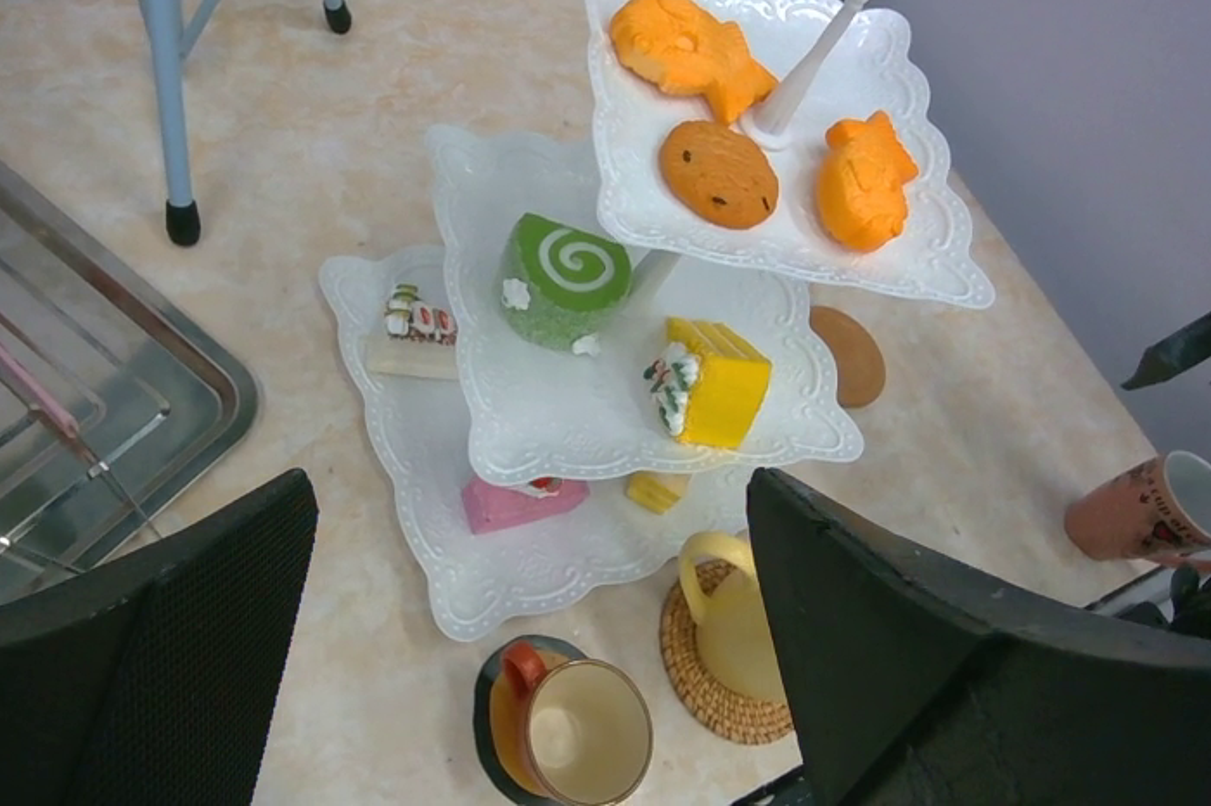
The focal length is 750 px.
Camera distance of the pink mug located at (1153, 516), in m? 0.523 m or so.
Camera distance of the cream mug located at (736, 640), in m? 0.391 m or so.
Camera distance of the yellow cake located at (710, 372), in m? 0.316 m or so.
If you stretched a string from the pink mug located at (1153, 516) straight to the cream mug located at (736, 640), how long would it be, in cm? Somewhere around 36.0 cm.
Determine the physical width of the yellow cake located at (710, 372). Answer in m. 0.050 m wide.
